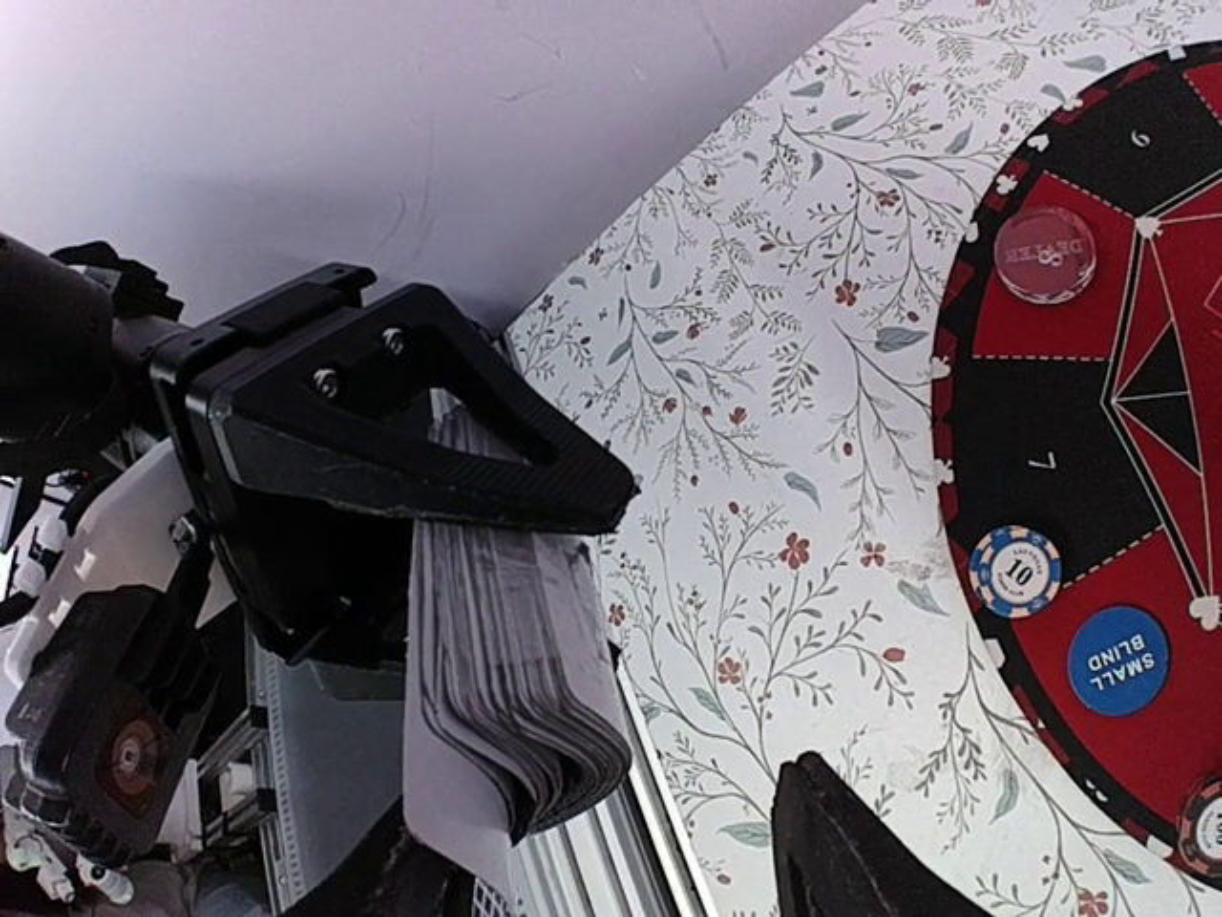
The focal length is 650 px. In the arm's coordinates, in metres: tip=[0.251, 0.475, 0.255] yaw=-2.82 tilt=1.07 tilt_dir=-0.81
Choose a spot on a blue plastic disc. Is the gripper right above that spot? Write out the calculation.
Blue plastic disc: pixel (1117, 654)
Spot straight below the gripper: (943, 741)
Gap right in the picture ~ 0.089 m
Gap up in the picture ~ 0.021 m
Picture right, in the arm's axes = (cos(yaw), sin(yaw)) = (cos(-2.82), sin(-2.82)) = (-0.949, -0.316)
Picture up, in the arm's axes = (-sin(yaw), cos(yaw)) = (0.316, -0.949)
Move = gap right * picture right + gap up * picture up = 0.089 * (-0.949, -0.316) + 0.021 * (0.316, -0.949) = (-0.078, -0.048) m
New position = tip + move = (0.251, 0.475) + (-0.078, -0.048) = (0.173, 0.427) m
Distance to move = sqrt((-0.078)**2 + (-0.048)**2) = 0.092 m
Lined up (within 0.02 m)? 0.092 >= 0.02, so no
